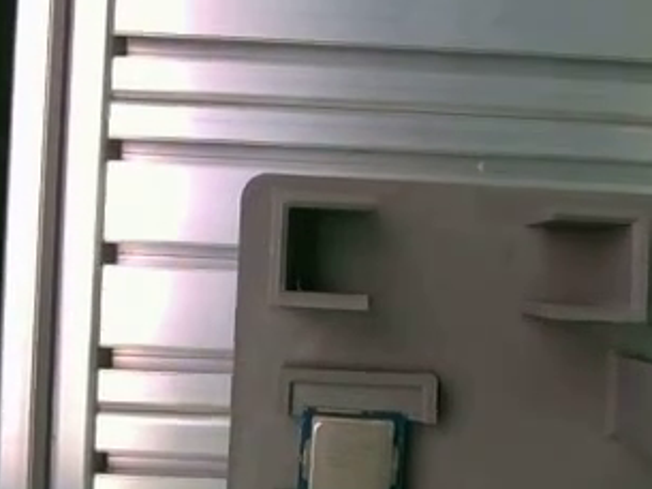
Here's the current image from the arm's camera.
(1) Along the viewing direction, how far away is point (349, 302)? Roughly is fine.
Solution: Approximately 0.28m
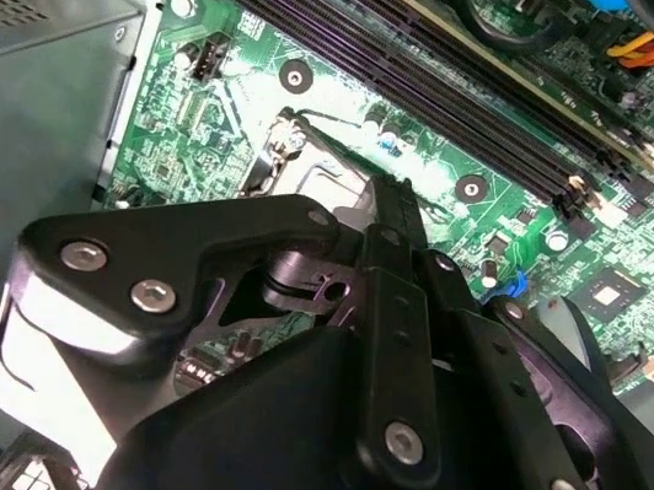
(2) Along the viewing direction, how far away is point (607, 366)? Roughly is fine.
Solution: Approximately 0.20m
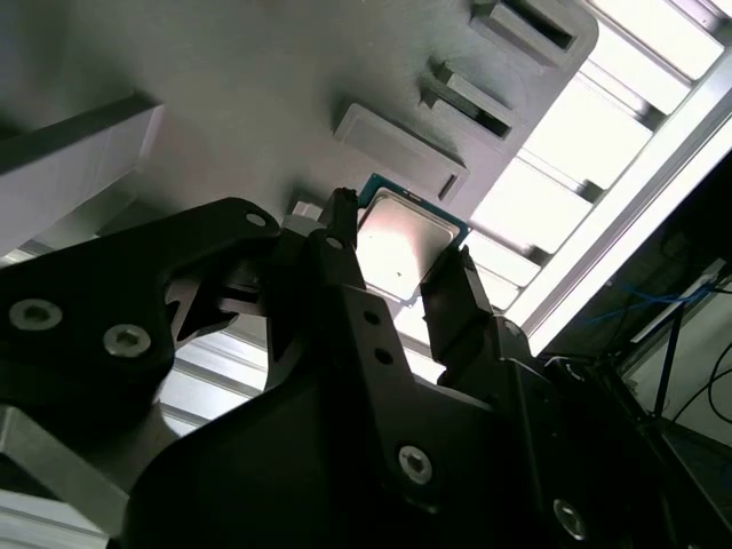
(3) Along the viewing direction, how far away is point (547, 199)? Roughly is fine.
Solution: Approximately 0.22m
